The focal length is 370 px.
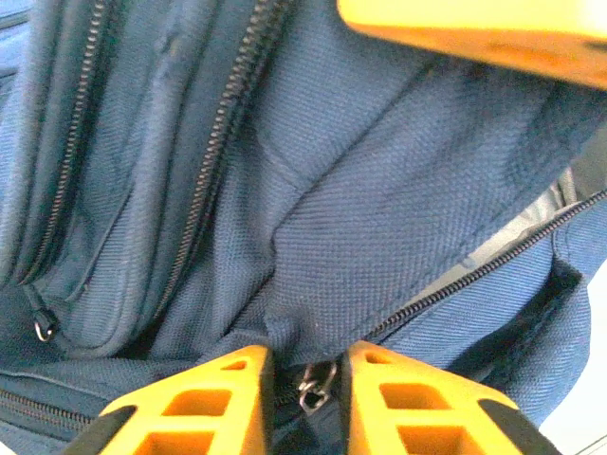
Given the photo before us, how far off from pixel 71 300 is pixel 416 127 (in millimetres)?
106

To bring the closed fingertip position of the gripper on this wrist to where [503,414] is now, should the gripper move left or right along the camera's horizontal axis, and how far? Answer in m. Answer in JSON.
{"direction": "right", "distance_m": 0.032}

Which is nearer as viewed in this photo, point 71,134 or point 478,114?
point 478,114

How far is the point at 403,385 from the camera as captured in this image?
0.233 ft

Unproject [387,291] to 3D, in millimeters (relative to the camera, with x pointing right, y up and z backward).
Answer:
(17, -13, -70)

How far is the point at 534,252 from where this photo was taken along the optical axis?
0.401 ft

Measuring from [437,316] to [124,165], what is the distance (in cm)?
9.5

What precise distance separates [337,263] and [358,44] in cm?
4.0

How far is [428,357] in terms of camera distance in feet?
0.371

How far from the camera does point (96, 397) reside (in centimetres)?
10.2

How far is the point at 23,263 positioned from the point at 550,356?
15.9 centimetres

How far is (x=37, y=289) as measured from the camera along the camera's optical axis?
0.112 metres

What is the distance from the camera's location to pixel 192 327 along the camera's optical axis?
0.330 feet

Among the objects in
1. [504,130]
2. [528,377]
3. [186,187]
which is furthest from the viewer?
[528,377]

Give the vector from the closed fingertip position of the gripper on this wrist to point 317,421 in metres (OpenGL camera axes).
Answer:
(0.004, -0.016, 0.000)

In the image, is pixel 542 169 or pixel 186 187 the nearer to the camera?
pixel 542 169

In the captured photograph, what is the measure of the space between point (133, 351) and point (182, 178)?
0.062 meters

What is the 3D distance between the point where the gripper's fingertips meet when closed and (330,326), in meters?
0.024

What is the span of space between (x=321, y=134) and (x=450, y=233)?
0.030 meters

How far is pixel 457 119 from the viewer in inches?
2.48

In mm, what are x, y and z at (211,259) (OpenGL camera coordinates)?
(-22, -9, -93)

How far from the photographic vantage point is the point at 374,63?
0.214 feet

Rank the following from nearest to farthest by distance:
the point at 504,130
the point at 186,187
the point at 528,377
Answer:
1. the point at 504,130
2. the point at 186,187
3. the point at 528,377

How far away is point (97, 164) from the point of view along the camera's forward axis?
9.0 centimetres

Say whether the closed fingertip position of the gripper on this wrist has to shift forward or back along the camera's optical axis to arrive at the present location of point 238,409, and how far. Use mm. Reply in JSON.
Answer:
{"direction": "back", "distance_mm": 31}

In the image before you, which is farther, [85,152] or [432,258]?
[85,152]

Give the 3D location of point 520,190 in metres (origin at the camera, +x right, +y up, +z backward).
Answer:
(0.038, 0.006, -0.063)
